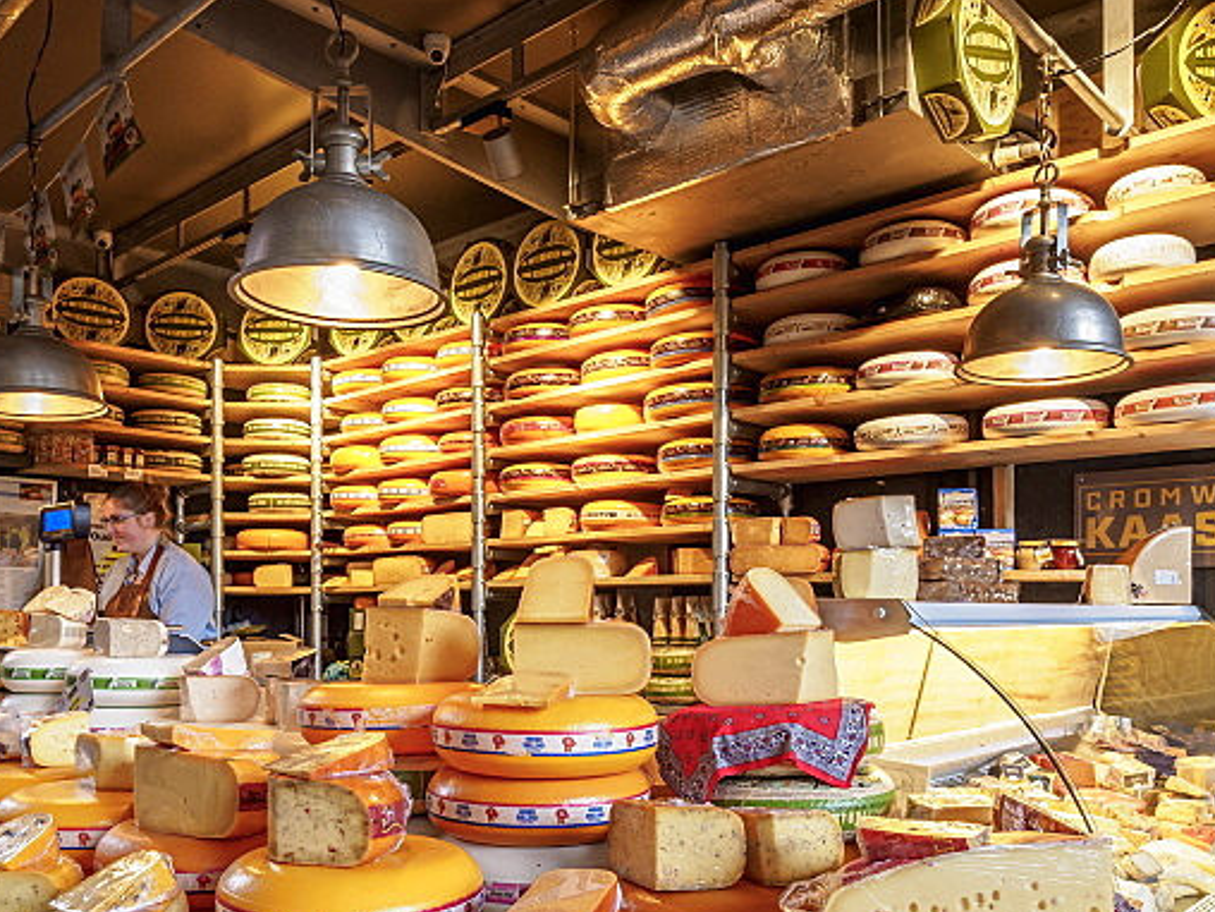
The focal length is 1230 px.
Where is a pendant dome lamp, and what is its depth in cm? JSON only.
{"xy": [1046, 300], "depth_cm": 275.2}
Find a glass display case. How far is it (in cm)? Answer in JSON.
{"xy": [1120, 760], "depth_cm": 287.8}
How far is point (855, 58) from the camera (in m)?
3.465
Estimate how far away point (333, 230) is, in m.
2.415
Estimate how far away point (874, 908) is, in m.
1.288
